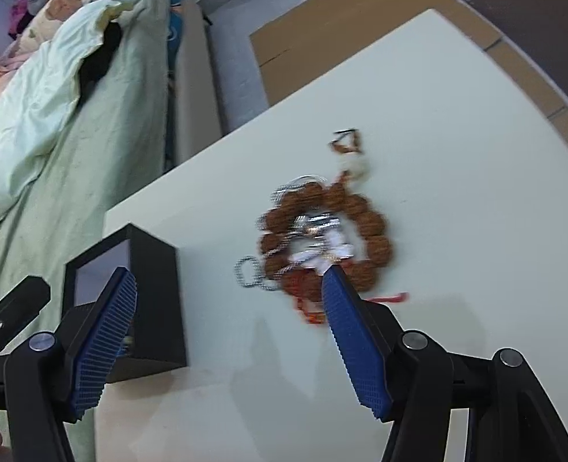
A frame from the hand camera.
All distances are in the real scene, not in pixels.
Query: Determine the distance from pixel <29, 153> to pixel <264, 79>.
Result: Straight line: 784 mm.
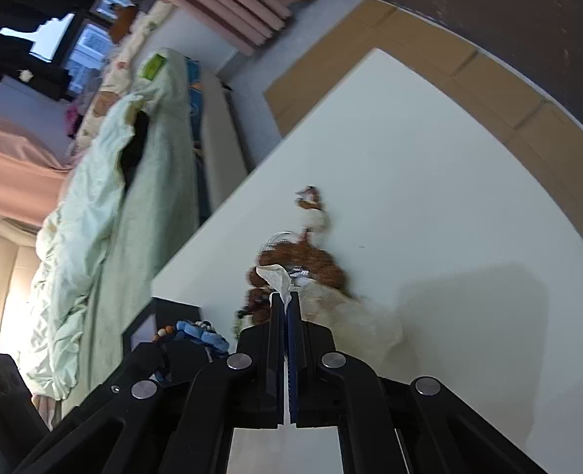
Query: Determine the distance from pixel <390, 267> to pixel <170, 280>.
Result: Straight line: 325 mm.
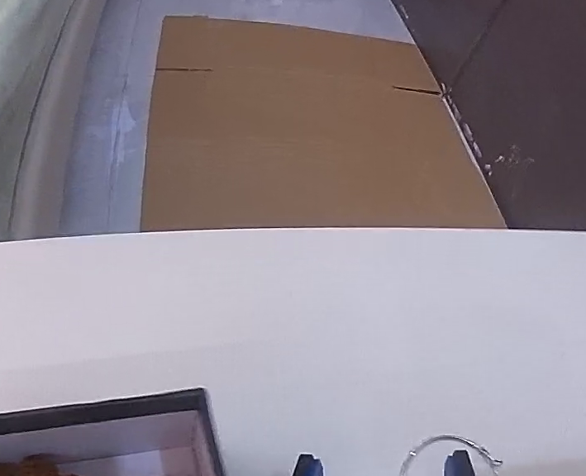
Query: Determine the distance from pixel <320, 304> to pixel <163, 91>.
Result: Straight line: 900 mm.
